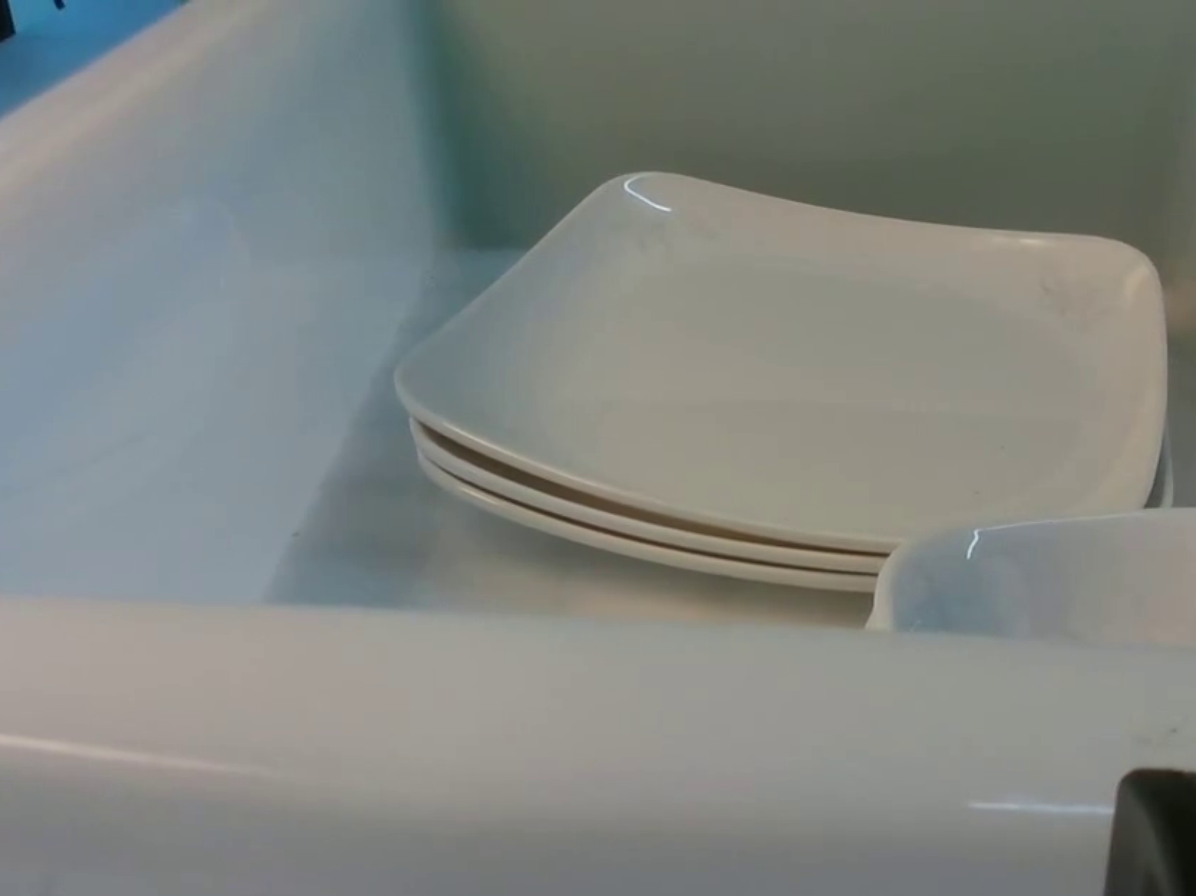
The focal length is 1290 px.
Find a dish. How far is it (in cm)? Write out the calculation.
Location: (798, 374)
Edge pixels: (453, 318), (1162, 423)
Span in the image = √((1162 - 453)² + (423 - 318)²) = 717 px
Actual span ≈ 22.4 cm
Distance = focal length × actual span / span in the image = 1290 × 22.4 / 717 = 40.3 cm
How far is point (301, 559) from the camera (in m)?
0.368
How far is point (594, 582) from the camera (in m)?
0.357
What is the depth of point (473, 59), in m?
0.505
